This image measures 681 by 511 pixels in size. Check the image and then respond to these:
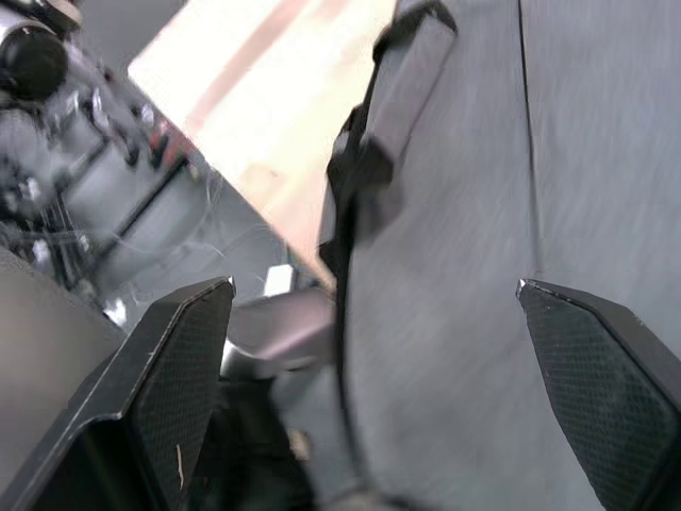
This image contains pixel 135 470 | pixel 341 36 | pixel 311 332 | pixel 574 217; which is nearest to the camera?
pixel 135 470

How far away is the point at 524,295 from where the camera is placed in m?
0.104

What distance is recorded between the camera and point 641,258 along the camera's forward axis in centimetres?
16.2

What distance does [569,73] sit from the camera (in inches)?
8.34

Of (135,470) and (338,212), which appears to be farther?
(338,212)

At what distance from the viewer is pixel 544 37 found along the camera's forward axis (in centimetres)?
22.2

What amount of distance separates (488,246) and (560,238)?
31 millimetres

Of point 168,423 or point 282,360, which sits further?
point 282,360

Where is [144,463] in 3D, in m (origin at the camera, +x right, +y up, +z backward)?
(-0.028, -0.031, -0.061)

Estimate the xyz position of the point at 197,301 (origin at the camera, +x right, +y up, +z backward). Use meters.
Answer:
(-0.028, -0.010, -0.082)

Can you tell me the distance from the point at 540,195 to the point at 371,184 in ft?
0.264

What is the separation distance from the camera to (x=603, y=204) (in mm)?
179

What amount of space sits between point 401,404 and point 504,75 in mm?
177

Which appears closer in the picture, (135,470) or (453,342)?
(135,470)

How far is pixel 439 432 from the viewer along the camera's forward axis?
16.9cm

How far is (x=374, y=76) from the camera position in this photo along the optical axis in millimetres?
246

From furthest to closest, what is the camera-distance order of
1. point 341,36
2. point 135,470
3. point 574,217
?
point 341,36
point 574,217
point 135,470

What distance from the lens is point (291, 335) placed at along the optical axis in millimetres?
486

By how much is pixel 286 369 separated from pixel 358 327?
0.932ft

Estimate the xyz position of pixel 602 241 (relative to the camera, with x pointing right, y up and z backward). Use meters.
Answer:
(0.110, 0.004, -0.172)

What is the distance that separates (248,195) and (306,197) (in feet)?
0.193

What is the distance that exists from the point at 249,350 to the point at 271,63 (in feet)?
0.965

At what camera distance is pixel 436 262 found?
20.8 cm
